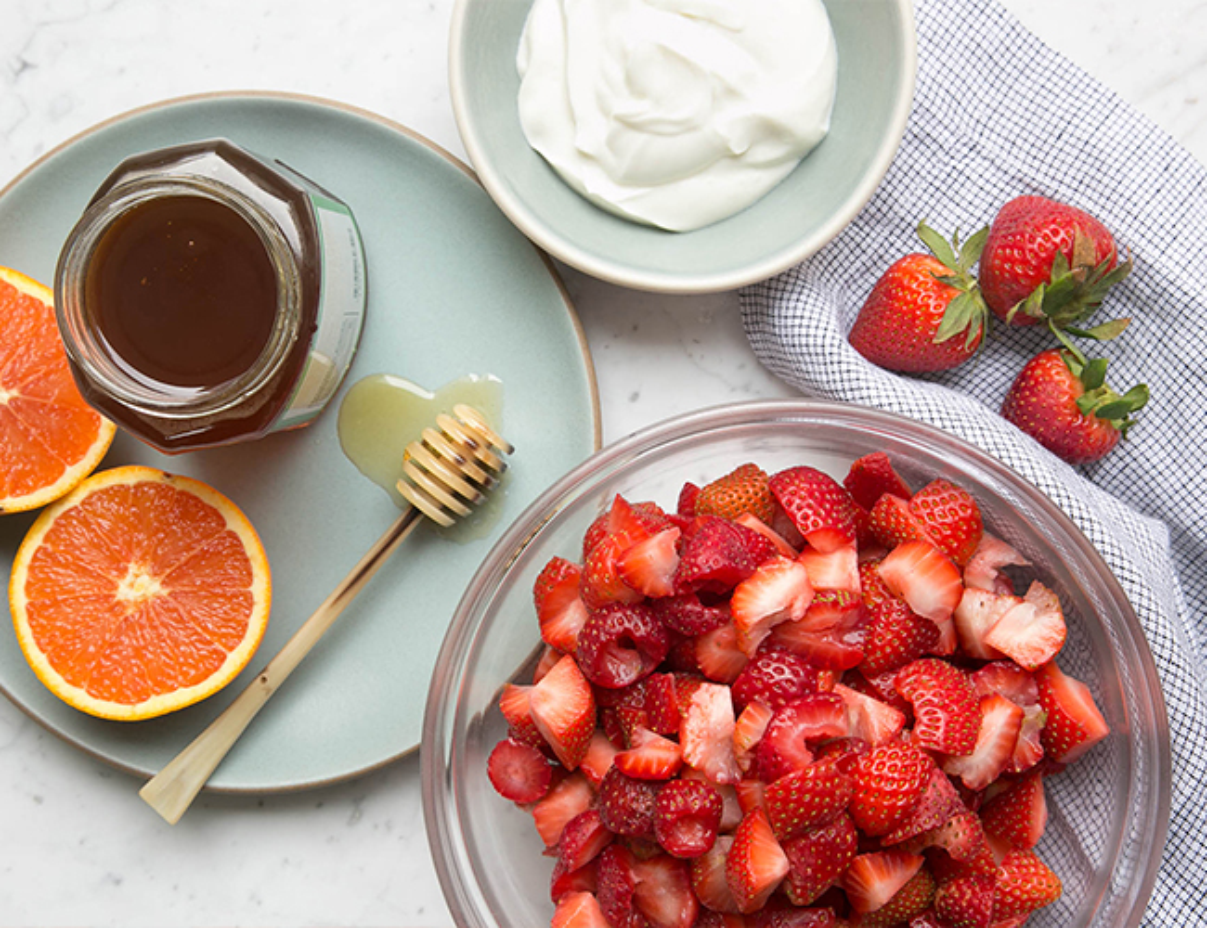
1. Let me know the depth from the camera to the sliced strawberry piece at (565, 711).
Roughly 0.369 m from the viewpoint.
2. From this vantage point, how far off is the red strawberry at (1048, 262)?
Roughly 0.408 m from the viewpoint.
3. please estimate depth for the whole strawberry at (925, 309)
0.415 m.
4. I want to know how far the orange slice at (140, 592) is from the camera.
0.429 m or so.
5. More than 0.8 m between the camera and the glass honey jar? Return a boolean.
False
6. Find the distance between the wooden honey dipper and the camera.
The depth is 0.423 m.
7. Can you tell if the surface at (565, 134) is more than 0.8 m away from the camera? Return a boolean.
False
